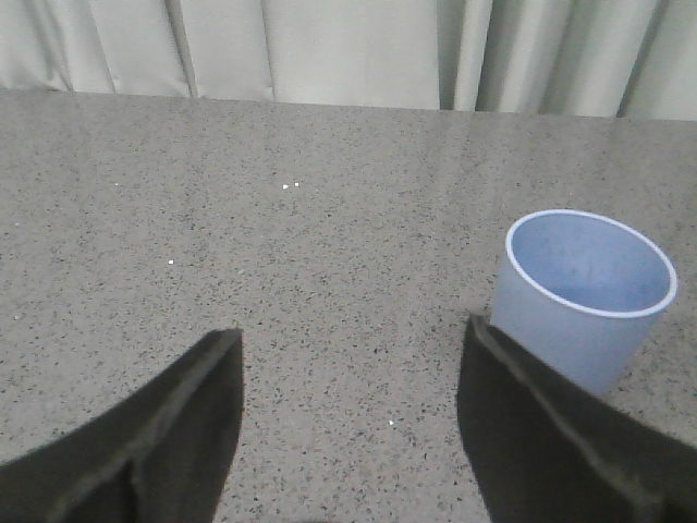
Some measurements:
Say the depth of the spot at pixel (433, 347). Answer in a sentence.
The estimated depth of the spot at pixel (433, 347) from the camera is 0.346 m.
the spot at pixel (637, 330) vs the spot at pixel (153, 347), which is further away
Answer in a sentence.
Of the spot at pixel (637, 330) and the spot at pixel (153, 347), the one sitting further away is the spot at pixel (153, 347).
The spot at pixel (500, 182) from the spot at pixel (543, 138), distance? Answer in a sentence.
Measured point to point, the spot at pixel (500, 182) and the spot at pixel (543, 138) are 0.115 m apart.
